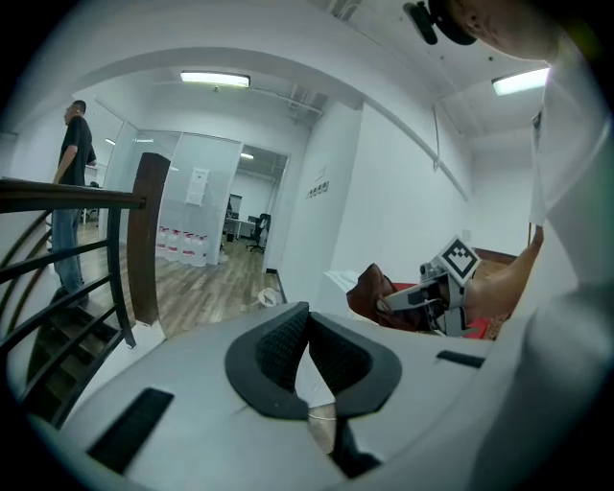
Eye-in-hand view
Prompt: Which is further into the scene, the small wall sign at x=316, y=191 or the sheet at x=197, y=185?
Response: The sheet.

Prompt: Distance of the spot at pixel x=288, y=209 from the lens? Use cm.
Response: About 270.6 centimeters.

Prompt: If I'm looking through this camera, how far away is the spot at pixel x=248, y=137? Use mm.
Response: About 2279 millimeters.

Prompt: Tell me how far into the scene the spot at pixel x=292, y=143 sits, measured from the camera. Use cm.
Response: About 254.5 centimeters.

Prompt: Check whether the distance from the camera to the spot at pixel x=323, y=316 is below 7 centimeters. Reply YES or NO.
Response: NO.

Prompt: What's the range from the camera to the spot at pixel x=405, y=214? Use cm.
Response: About 109.7 centimeters.

